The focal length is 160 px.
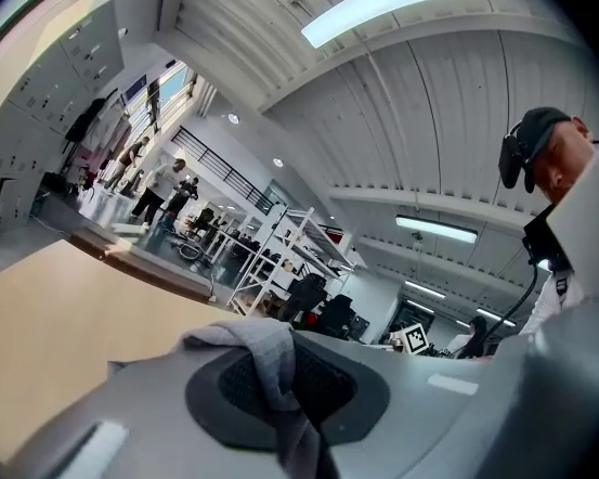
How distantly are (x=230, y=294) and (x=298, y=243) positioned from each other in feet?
4.695

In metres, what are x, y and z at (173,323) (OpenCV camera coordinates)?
(-0.317, 0.214, 0.313)

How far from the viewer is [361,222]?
12.799 feet

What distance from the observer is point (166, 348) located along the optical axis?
22.6 cm

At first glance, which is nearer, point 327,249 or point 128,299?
point 128,299

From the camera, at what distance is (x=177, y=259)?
2.069 meters

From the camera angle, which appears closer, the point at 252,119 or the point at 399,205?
the point at 252,119

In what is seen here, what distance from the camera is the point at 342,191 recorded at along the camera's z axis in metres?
3.052

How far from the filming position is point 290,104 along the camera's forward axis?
1880 millimetres

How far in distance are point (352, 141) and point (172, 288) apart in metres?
2.973

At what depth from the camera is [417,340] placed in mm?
317

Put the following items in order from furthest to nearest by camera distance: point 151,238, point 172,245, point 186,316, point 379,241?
point 379,241
point 172,245
point 151,238
point 186,316

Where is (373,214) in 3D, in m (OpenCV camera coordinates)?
(1.527, -0.534, 3.295)

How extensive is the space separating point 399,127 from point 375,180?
1.159m

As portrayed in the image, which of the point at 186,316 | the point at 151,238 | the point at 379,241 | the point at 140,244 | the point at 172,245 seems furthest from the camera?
the point at 379,241

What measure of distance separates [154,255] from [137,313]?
6.751 feet

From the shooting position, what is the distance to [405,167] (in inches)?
75.61

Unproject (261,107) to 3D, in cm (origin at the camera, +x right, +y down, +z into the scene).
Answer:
(-47.0, -183.6, 190.0)

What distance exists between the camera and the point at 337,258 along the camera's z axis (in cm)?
365.3

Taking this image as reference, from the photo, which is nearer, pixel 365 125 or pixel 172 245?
pixel 365 125

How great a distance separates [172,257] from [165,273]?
1.661ft

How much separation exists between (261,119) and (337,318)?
10.736 ft

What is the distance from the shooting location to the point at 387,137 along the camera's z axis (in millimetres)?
1690
